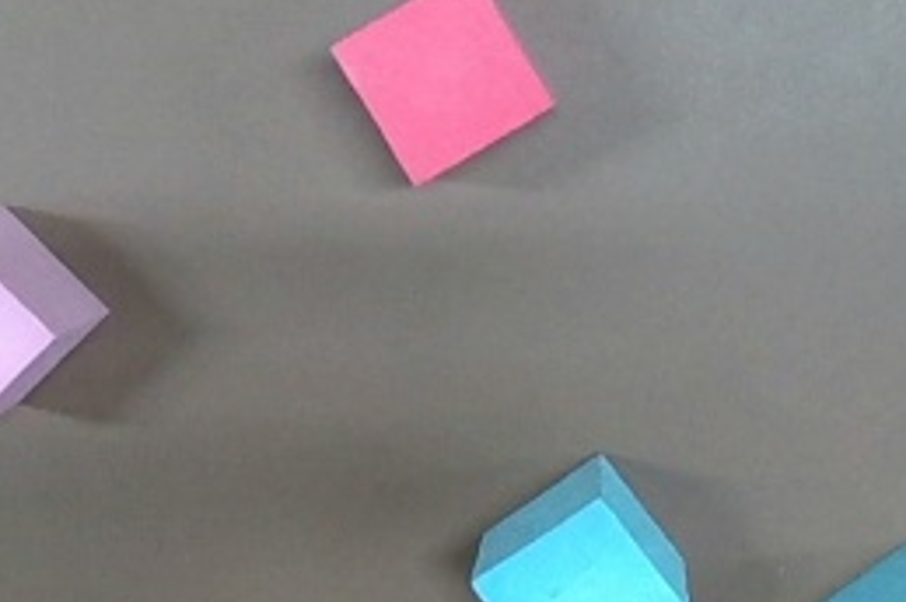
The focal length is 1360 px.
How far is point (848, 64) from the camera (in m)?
0.531
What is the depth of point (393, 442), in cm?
56.7
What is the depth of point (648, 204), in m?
0.545
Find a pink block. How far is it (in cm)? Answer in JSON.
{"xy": [446, 82], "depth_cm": 48.6}
